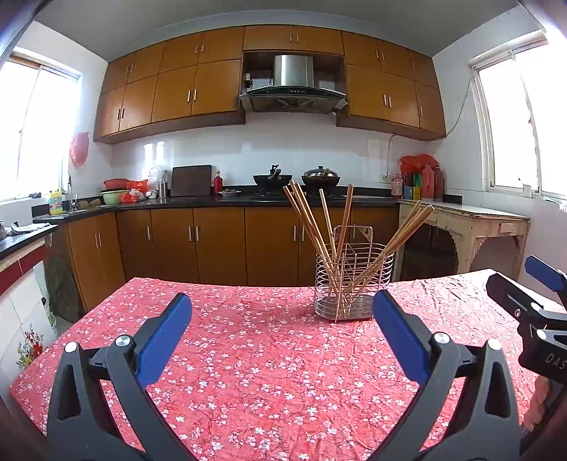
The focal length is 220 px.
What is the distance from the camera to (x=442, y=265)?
114.7cm

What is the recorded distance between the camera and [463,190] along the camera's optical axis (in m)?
1.501

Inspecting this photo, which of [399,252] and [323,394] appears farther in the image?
[399,252]

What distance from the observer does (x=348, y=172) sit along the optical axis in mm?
2036

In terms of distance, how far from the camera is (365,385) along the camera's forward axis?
0.221m

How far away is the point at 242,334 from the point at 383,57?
7.850ft

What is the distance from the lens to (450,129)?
1.532m

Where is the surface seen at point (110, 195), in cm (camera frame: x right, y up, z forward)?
(-170.3, 34.8, 164.5)

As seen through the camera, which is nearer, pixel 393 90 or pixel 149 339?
pixel 149 339

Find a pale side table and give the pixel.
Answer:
(471,223)

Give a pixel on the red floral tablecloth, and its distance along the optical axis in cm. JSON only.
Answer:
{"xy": [269, 362], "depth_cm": 27.8}

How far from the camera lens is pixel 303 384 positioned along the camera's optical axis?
0.772ft

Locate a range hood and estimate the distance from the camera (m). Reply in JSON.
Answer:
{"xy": [294, 88], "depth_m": 1.441}

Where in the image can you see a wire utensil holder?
[353, 284]

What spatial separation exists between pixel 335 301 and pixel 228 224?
120.3 centimetres

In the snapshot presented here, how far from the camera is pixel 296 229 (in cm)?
154.3

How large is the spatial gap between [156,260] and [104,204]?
1.012 m

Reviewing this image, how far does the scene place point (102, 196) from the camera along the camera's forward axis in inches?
66.73

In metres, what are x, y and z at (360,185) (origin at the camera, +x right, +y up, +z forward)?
(0.780, 0.448, 2.063)

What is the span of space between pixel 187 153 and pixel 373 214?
1.802 meters

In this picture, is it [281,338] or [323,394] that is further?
[281,338]
